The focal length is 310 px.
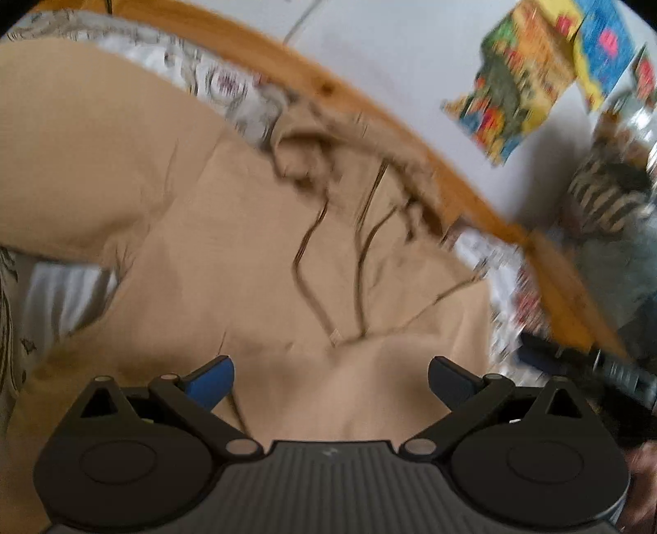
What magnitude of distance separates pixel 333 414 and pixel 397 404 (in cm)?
9.0

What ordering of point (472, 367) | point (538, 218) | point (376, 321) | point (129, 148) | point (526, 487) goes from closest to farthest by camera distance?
point (526, 487)
point (129, 148)
point (376, 321)
point (472, 367)
point (538, 218)

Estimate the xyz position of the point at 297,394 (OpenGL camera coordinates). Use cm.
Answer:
(-2.7, -8.9, -22.8)

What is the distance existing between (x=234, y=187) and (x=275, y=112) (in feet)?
0.593

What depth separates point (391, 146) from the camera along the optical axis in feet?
1.446

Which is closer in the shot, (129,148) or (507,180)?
(129,148)

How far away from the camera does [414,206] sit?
0.495 m

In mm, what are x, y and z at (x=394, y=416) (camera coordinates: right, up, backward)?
(64, -136, -281)

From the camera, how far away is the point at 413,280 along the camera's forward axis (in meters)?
0.431

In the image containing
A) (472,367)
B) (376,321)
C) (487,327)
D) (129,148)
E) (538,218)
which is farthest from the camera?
(538,218)

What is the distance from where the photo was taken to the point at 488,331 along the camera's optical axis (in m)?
0.474

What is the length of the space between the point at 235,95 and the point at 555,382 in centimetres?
41.3

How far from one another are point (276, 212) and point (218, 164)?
0.086 m

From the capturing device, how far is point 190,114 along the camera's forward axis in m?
0.252

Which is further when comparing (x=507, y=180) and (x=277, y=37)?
(x=507, y=180)

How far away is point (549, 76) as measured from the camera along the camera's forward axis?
18.03 inches

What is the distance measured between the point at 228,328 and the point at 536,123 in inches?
31.65

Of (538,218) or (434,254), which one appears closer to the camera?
(434,254)

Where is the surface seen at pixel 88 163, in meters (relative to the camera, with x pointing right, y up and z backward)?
(-0.161, 0.079, -0.141)

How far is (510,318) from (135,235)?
1.911ft

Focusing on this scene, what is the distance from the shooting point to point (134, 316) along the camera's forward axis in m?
0.167

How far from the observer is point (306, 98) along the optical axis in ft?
1.351

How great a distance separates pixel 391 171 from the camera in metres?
0.444
